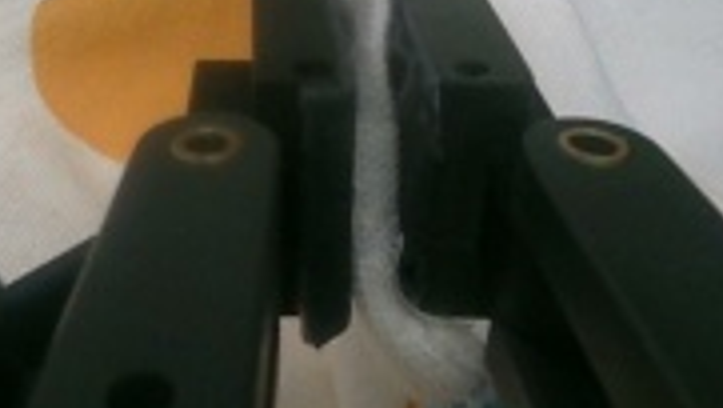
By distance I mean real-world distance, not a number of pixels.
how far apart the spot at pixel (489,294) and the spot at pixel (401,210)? Approximately 1.2 cm
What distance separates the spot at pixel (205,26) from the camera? Approximately 15.0 cm
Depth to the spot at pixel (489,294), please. Approximately 9.2 cm
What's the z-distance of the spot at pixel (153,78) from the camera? Approximately 14.6 cm
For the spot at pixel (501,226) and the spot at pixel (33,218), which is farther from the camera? The spot at pixel (33,218)
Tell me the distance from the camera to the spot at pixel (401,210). Approximately 9.2 cm
